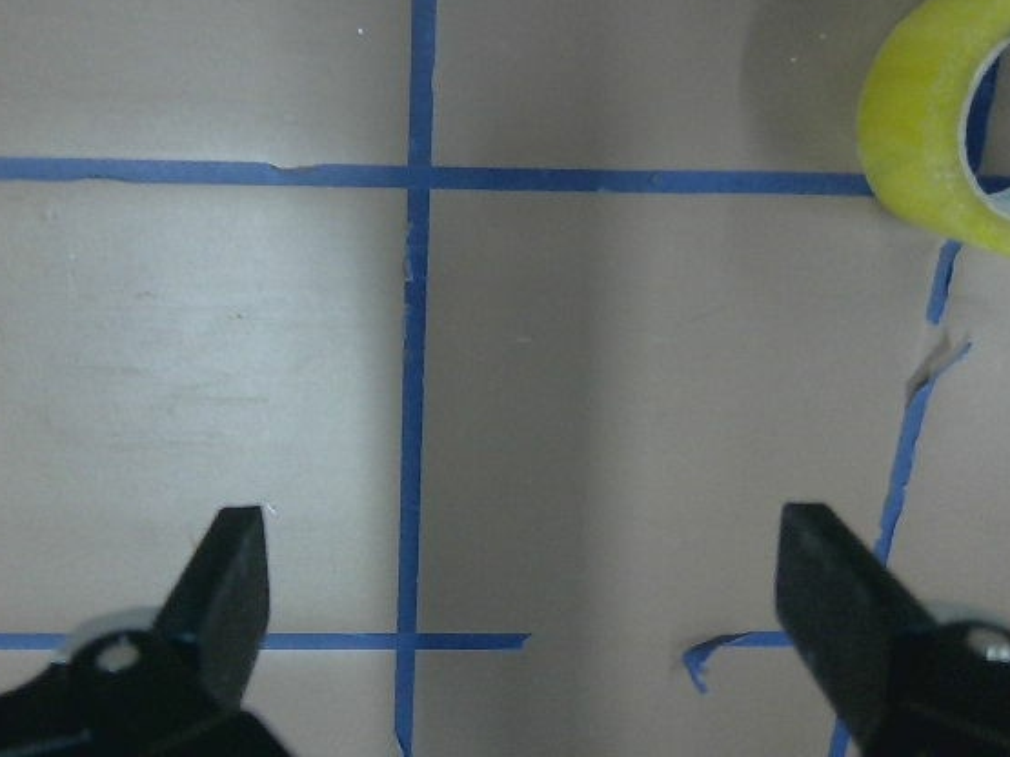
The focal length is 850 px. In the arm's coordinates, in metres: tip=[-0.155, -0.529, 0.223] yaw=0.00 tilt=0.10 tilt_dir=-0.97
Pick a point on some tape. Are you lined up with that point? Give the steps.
Tape: pixel (927, 73)
Where the gripper would land: (466, 260)
Error right in the picture ≈ 0.171 m
Error up in the picture ≈ 0.076 m
Picture right, in the arm's axes = (cos(yaw), sin(yaw)) = (cos(0.00), sin(0.00)) = (1.000, 0.000)
Picture up, in the arm's axes = (-sin(yaw), cos(yaw)) = (0.000, 1.000)
Move = error right × picture right + error up × picture up = 0.171 × (1.000, 0.000) + 0.076 × (0.000, 1.000) = (0.171, 0.076) m
Goal = tip + move = (-0.155, -0.529) + (0.171, 0.076) = (0.016, -0.453) m
Length of the move = √(0.171² + 0.076²) = 0.187 m
Lined up (within 0.02 m)? 0.187 ≥ 0.02, so no
